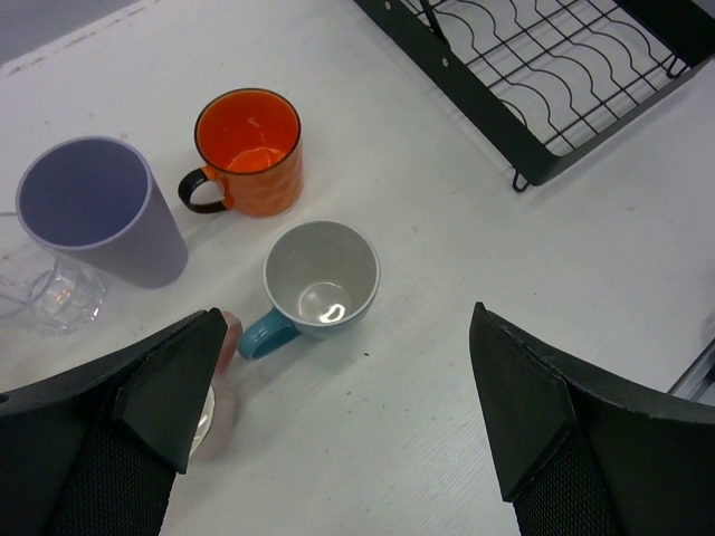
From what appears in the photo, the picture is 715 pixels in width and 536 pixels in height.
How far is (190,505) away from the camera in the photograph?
33.9cm

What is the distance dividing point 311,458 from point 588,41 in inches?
21.82

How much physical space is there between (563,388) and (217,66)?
1.691 feet

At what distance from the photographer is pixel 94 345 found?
37.4 cm

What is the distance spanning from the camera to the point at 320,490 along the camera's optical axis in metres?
0.350

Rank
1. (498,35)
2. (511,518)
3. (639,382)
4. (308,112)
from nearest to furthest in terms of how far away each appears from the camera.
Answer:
1. (511,518)
2. (639,382)
3. (308,112)
4. (498,35)

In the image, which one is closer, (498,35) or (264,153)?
(264,153)

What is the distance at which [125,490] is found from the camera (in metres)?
0.092

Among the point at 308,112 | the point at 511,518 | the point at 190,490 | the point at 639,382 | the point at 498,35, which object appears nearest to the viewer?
the point at 511,518

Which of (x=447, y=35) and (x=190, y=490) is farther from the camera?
(x=447, y=35)

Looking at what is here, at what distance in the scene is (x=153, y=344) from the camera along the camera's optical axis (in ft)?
0.371

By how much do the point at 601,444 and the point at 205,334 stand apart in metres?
0.115

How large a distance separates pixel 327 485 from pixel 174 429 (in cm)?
27.1

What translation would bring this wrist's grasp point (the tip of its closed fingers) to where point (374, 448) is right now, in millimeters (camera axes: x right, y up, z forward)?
(17, -124, 215)

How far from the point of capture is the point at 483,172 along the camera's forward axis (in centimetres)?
46.2

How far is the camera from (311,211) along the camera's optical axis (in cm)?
43.2

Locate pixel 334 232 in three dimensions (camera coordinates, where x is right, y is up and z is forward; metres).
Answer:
(-0.023, 0.029, 0.328)

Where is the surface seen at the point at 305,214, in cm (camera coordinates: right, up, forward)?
(-5.8, 5.6, 43.0)

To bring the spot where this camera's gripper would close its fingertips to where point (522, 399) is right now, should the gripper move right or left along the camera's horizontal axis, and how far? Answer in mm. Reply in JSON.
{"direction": "right", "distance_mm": 45}

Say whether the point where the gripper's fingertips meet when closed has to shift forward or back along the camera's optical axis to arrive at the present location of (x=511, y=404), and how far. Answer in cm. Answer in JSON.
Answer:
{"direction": "back", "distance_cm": 3.9}

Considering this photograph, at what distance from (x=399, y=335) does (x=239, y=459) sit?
170 millimetres

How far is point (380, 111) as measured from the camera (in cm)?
47.9

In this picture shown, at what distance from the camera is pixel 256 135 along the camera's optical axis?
1.387 ft

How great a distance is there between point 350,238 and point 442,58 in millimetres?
237

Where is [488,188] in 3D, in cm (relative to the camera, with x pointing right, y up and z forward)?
(13.0, 8.7, 45.6)

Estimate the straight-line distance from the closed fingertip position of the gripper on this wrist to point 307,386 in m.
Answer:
0.243
